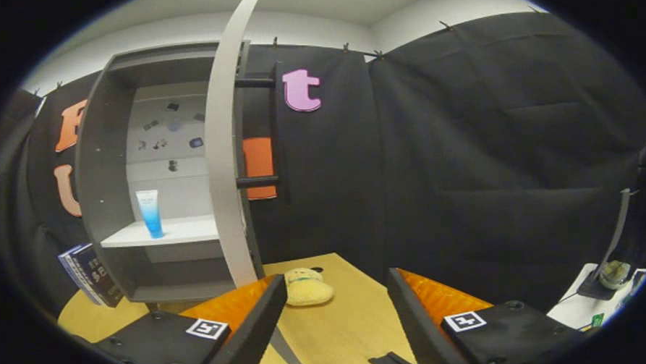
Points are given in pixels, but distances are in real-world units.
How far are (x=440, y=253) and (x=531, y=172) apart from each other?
56.6 cm

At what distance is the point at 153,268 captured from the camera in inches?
26.71

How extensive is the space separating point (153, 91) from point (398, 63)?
112.6 centimetres

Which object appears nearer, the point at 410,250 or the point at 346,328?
the point at 346,328

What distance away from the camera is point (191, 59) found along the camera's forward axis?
0.545 m

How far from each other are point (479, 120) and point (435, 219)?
516mm

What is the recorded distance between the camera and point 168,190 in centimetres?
70.5

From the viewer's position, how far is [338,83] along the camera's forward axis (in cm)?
110.5

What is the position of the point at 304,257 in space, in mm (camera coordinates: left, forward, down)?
(92, 1075, 414)

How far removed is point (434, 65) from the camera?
85.5cm

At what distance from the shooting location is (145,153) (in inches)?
25.99

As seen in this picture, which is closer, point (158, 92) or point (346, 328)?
point (346, 328)

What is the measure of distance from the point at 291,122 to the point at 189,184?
1.737ft

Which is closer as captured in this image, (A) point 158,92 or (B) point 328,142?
(A) point 158,92

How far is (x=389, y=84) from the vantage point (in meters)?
1.080

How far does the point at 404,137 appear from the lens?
1.062 metres

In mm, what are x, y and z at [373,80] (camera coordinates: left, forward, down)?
(-276, 1195, -653)
